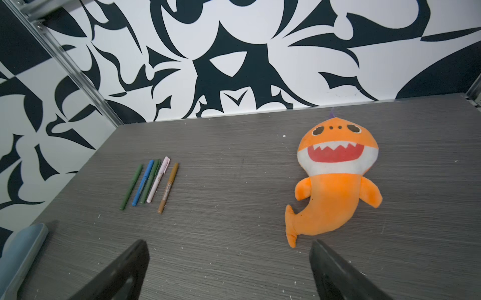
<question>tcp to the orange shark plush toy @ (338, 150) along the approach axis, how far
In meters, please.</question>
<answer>Around 0.184 m forward.</answer>
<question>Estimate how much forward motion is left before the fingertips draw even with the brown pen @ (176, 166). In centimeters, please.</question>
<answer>35.2 cm ahead.</answer>
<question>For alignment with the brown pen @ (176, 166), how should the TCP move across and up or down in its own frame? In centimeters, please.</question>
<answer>Move the gripper 14.8 cm left and 16.3 cm down.</answer>
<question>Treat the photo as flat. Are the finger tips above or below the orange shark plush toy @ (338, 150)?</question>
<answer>In the photo, the finger tips are below the orange shark plush toy @ (338, 150).</answer>
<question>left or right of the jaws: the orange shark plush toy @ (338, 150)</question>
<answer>Going by the photo, right.</answer>
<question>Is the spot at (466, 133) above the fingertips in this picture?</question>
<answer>Yes.</answer>
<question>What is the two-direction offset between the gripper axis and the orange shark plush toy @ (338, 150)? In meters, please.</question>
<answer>Shift 0.182 m right and 0.035 m down.</answer>
